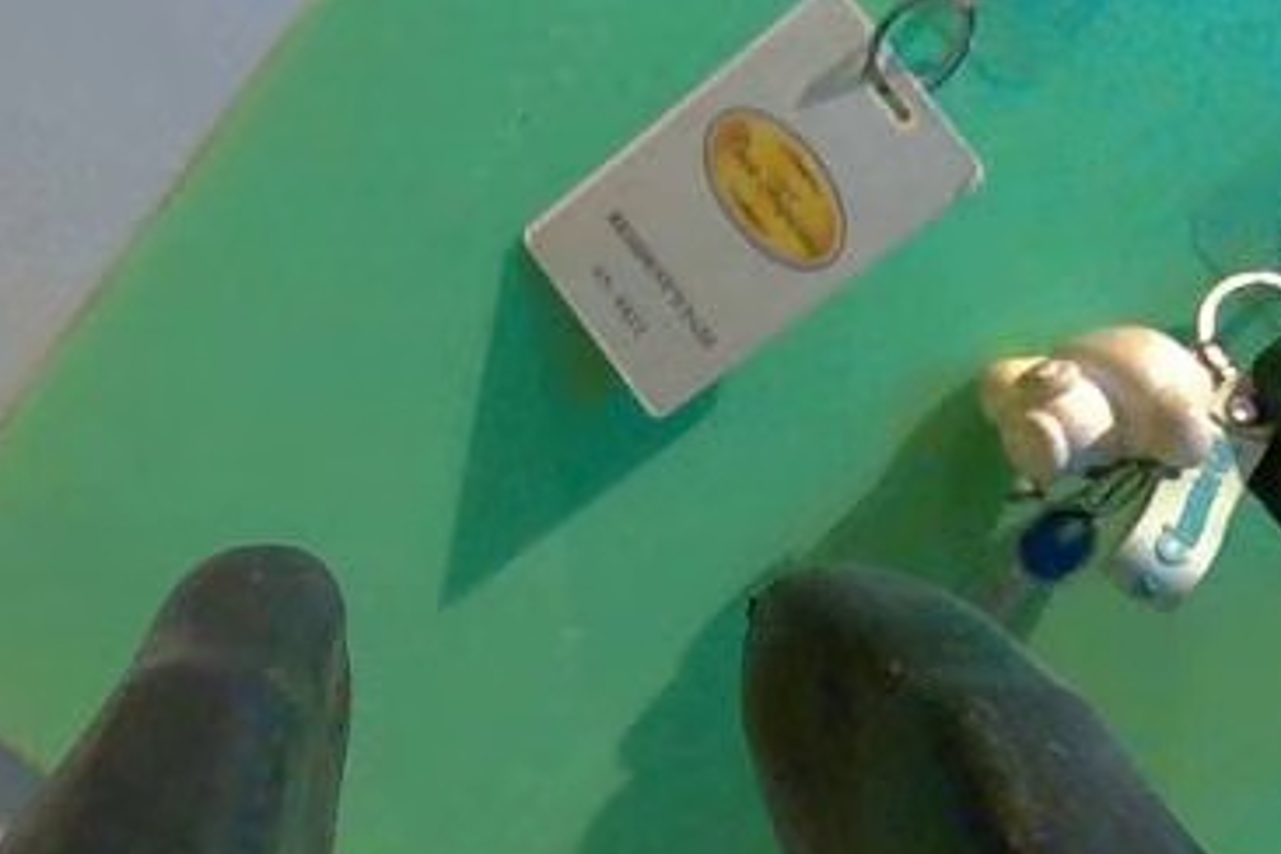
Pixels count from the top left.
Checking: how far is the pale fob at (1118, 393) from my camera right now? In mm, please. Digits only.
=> 272
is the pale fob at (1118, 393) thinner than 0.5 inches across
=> no
